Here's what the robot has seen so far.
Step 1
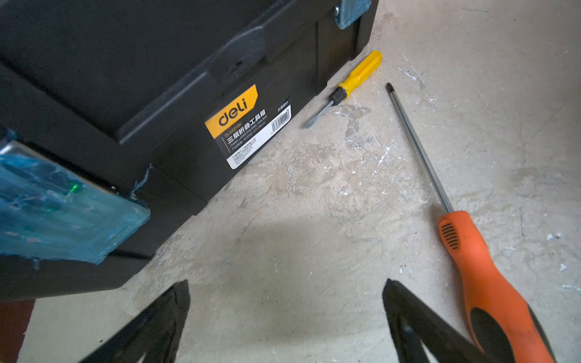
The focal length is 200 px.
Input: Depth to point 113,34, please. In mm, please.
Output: approx. 86 millimeters
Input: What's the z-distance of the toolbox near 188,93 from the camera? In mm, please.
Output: approx. 117 millimeters
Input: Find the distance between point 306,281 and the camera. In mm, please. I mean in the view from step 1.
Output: approx. 169 millimeters
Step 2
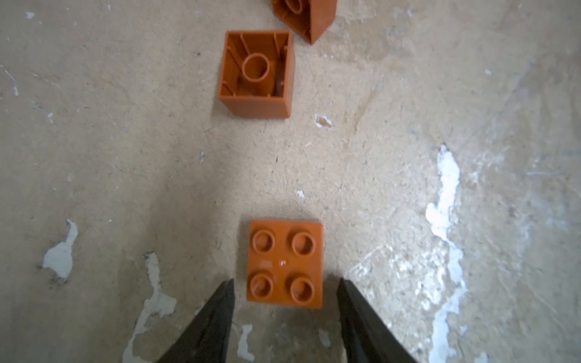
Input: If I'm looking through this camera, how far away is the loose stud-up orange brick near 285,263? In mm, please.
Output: approx. 84 millimeters
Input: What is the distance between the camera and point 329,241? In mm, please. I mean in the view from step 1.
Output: approx. 179 millimeters
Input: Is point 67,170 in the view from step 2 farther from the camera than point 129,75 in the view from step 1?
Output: yes
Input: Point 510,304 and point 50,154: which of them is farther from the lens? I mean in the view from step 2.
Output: point 50,154
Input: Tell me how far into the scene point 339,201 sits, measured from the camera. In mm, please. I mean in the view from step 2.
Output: approx. 104 millimeters
